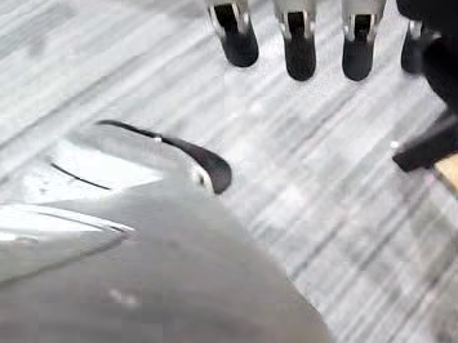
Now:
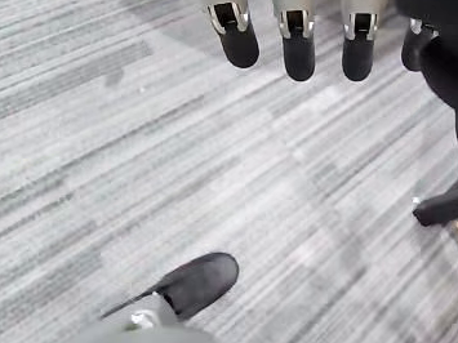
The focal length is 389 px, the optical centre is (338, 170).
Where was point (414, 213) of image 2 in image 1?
[394, 159]
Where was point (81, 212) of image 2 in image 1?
[20, 193]
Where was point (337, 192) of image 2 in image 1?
[304, 146]
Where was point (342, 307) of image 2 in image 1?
[318, 266]
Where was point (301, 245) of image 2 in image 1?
[267, 207]
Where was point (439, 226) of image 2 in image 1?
[422, 169]
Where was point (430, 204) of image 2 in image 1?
[411, 146]
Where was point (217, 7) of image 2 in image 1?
on the gripper
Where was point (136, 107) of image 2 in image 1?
[66, 76]
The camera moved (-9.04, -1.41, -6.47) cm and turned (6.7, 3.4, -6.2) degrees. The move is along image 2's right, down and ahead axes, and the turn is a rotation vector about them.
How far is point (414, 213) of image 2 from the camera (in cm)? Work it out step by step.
Same point in image 1: (394, 159)
Lens distortion: small
With the camera's turn undone = (394, 159) rotated by (-6.7, -3.4, 6.2) degrees = (369, 209)
Parallax in x = 369 - 414 = -45 px
Pixels from centre = 369 - 338 = 31 px
Depth = (focal length × move right - pixels from centre × move ahead) / parallax = (389 × (-9.04) - 31 × (-6.47)) / (-45) = (-3516.56 - (-200.57)) / (-45) = -3315.99 / (-45) = 73.7 cm
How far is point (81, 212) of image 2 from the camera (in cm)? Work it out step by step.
Same point in image 1: (20, 193)
Lens distortion: small
With the camera's turn undone = (20, 193) rotated by (-6.7, -3.4, 6.2) degrees = (-27, 203)
Parallax in x = -27 - 81 = -108 px
Pixels from centre = -27 - 338 = -365 px
Depth = (focal length × move right - pixels from centre × move ahead) / parallax = (389 × (-9.04) - (-365) × (-6.47)) / (-108) = (-3516.56 - 2361.55) / (-108) = -5878.11 / (-108) = 54.4 cm
